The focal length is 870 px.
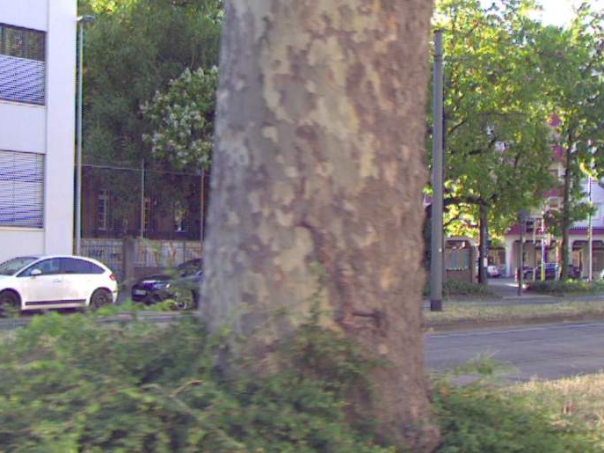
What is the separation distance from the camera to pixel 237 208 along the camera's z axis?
3.19m

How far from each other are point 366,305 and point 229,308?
0.50 meters

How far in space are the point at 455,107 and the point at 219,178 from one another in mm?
28929

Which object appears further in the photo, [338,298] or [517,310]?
[517,310]

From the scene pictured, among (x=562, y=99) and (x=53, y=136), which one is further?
(x=562, y=99)

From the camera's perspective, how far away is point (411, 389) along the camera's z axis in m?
9.68

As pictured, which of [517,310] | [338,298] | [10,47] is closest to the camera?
[338,298]

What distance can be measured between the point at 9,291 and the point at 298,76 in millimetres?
18426

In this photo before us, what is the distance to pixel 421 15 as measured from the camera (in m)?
3.30

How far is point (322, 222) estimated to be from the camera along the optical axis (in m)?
3.11

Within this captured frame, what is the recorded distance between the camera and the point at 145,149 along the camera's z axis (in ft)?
101

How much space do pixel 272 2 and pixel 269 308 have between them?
41.9 inches

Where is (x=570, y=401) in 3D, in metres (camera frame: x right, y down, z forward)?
(2.12, 1.34, 7.10)

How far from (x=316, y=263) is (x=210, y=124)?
69 centimetres

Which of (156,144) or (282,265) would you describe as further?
(156,144)

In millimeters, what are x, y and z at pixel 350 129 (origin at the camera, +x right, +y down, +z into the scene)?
(166, -333, 3137)

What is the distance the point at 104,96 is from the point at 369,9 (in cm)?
3313

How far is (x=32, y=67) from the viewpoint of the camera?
87.0 ft

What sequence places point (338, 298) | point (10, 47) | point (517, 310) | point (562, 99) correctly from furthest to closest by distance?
point (562, 99) > point (10, 47) > point (517, 310) > point (338, 298)

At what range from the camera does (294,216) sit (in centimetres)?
312

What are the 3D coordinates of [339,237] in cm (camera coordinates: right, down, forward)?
(13, 4, 310)

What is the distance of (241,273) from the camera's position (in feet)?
10.3

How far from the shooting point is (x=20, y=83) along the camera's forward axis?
86.1 feet
